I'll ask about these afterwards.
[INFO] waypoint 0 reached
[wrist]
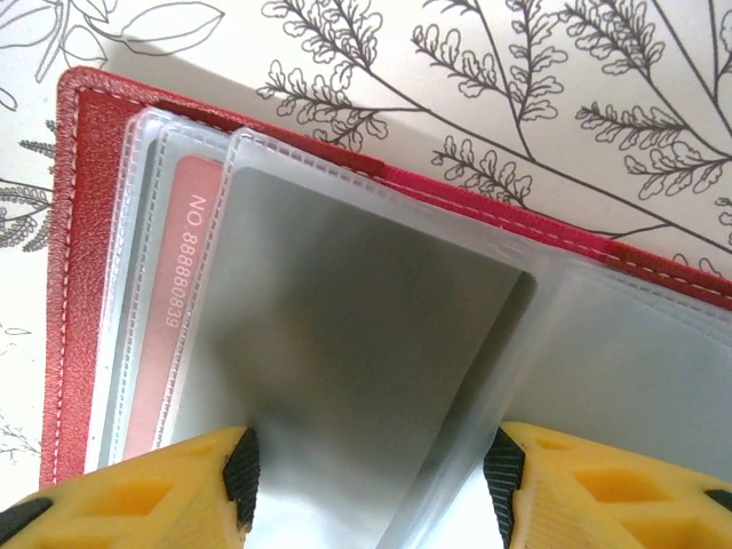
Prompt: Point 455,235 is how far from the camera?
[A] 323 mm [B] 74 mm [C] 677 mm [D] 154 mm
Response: B

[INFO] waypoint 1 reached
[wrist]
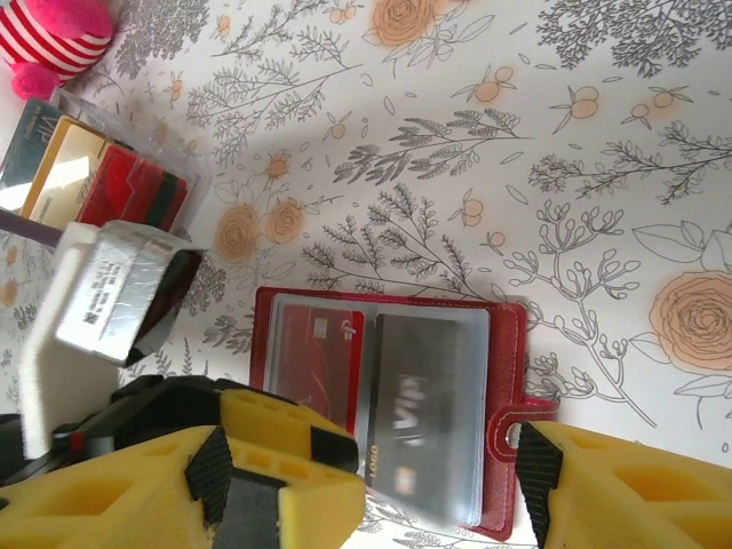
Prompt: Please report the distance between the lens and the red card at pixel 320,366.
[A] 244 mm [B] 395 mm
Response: A

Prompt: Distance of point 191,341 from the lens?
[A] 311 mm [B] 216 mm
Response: A

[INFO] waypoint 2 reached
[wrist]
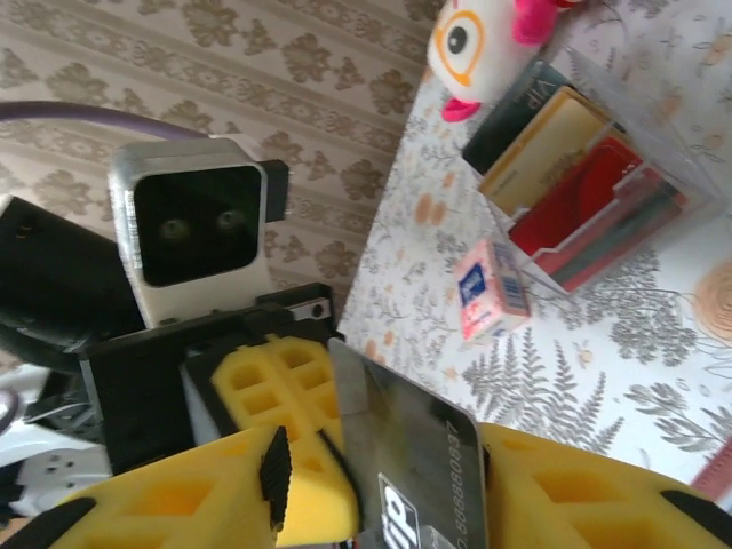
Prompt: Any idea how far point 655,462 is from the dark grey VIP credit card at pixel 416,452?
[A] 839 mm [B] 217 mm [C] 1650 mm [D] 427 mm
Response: B

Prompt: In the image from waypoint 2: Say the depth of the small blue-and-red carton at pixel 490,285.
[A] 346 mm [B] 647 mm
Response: A

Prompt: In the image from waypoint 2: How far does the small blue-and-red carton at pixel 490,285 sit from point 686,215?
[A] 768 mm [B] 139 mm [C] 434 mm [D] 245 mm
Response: B

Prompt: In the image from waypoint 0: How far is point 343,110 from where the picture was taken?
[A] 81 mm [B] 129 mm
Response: A

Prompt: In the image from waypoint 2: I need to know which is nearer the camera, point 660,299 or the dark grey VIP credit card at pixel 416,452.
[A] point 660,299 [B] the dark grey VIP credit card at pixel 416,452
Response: B

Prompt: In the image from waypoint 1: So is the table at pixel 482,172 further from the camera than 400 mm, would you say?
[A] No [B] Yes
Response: A

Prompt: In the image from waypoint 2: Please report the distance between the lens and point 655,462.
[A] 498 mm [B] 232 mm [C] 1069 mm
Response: B

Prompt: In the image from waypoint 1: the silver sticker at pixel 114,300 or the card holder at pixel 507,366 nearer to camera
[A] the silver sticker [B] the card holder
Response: A

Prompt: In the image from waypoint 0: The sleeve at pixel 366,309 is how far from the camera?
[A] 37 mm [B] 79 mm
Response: B

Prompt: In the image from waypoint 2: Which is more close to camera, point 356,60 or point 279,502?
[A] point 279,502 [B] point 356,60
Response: A

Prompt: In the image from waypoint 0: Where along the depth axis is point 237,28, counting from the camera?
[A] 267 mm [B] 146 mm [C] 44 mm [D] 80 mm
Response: D

